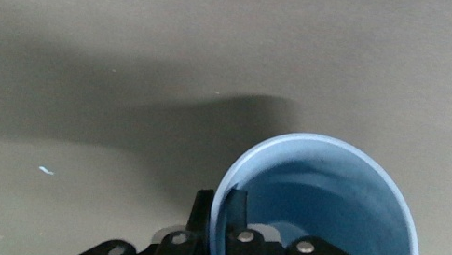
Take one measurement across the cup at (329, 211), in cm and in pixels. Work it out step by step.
Real span: about 8.4 cm
Edge pixels: (211, 210), (409, 212)
Span in pixels = sqrt((409 - 211)^2 + (212 - 210)^2) = 198 px
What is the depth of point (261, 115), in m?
0.189
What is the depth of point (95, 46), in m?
0.156
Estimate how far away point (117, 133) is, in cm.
18.7
